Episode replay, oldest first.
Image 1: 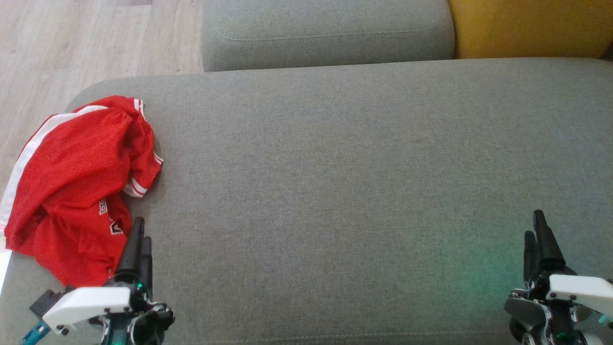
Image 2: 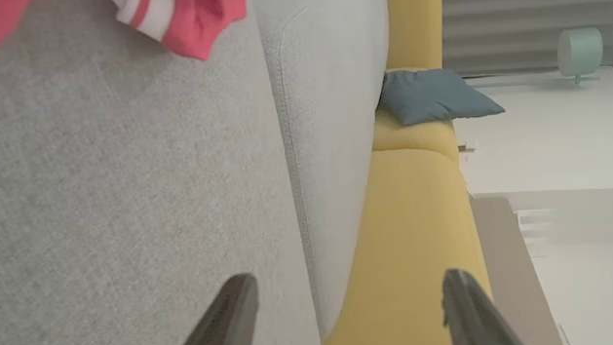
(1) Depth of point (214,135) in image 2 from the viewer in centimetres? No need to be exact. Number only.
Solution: 28
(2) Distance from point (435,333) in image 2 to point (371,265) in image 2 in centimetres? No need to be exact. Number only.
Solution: 26
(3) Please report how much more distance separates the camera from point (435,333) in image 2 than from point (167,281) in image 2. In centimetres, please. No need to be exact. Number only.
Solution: 66
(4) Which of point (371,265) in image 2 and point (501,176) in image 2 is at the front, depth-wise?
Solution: point (371,265) in image 2
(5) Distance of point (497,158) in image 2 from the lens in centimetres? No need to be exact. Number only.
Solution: 236
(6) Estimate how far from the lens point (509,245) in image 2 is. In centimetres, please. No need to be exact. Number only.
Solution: 165
